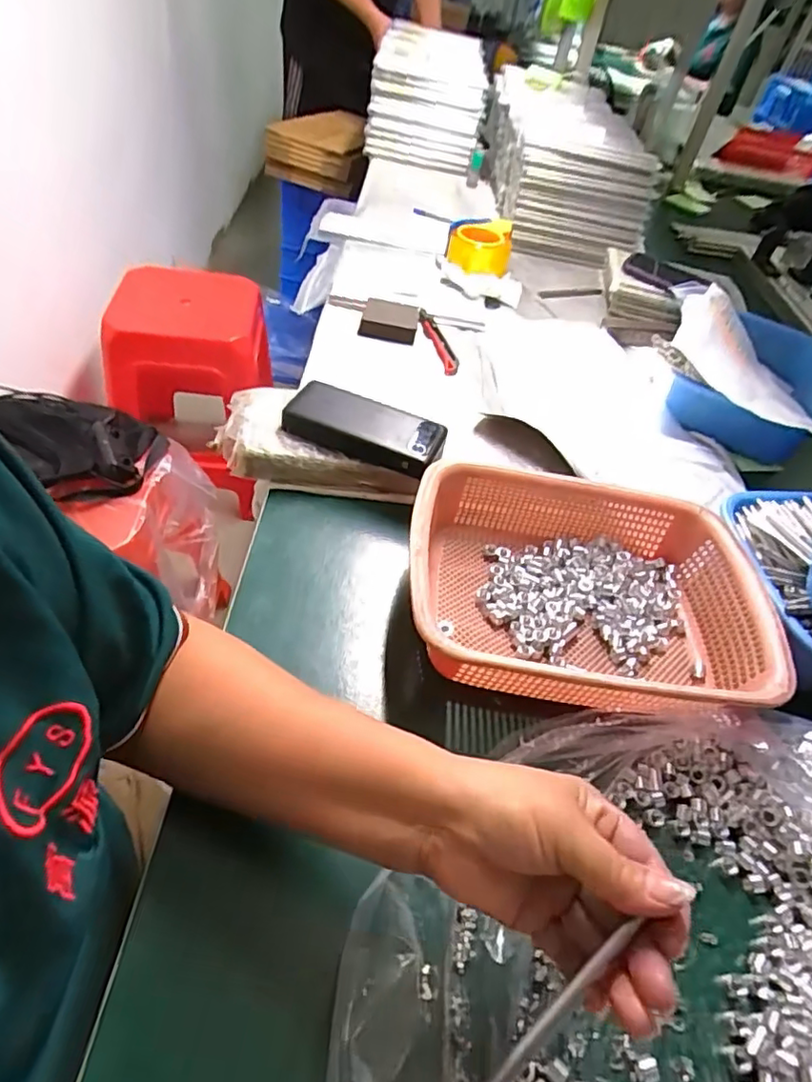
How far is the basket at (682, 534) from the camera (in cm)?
49.8
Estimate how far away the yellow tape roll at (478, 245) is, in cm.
101.5
